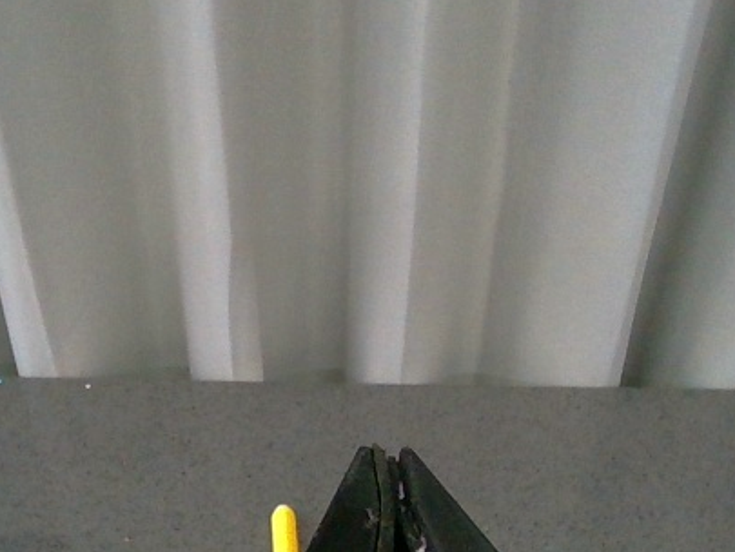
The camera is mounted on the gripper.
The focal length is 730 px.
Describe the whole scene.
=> A pale, pleated curtain hangs behind a speckled grey surface. At the bottom, the dark tips of a gripper point into view, with a bright yellow rounded object just to their left. The rest of the surface is almost bare apart from a few tiny specks.
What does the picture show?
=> It shows a black gripper and a yellow rounded tip over a grey speckled surface in front of a light curtain.
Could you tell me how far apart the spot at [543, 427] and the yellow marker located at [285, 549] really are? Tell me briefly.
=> approx 24.8cm
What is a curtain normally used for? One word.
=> Covering
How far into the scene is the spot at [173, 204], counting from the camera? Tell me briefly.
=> Estimated at 58.1cm.
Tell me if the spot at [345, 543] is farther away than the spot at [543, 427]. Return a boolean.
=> False
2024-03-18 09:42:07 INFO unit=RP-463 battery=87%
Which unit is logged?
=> The logged unit is RP-463.
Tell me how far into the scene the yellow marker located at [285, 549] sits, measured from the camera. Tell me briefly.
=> 44.6cm, roughly.
